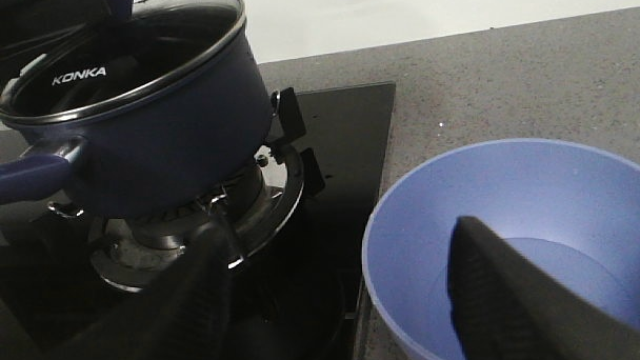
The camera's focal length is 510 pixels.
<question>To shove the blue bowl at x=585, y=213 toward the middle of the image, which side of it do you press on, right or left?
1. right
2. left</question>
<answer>1.</answer>
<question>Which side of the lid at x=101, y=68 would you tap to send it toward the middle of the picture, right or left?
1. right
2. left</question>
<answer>2.</answer>
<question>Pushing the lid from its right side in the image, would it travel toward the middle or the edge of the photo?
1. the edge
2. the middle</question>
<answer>1.</answer>
